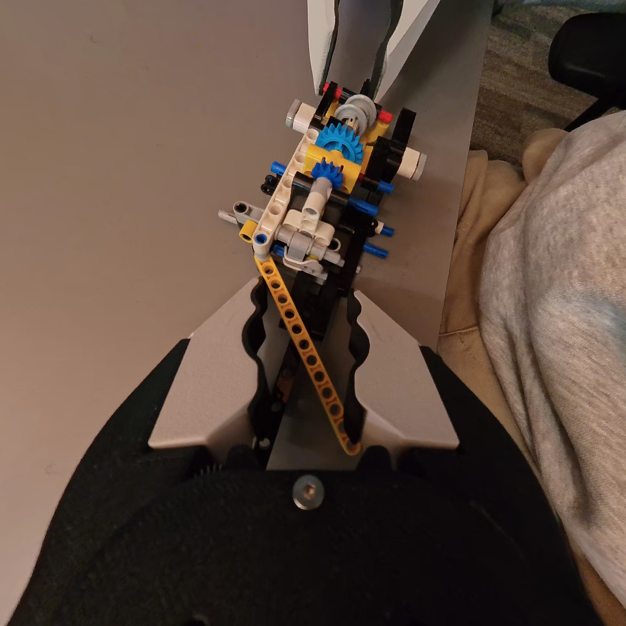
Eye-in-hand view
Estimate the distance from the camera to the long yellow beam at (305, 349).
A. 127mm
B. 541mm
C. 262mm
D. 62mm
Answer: A
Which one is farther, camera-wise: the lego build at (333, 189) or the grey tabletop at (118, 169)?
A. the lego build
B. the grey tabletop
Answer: B
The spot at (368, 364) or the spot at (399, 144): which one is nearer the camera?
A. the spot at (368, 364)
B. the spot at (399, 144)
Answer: A
